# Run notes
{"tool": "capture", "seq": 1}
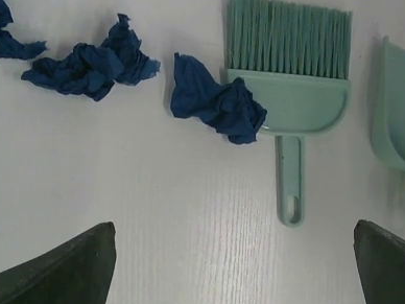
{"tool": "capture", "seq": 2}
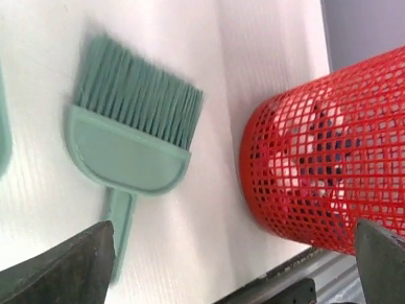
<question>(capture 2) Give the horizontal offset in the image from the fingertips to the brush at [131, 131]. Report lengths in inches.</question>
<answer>left by 3.4 in</answer>
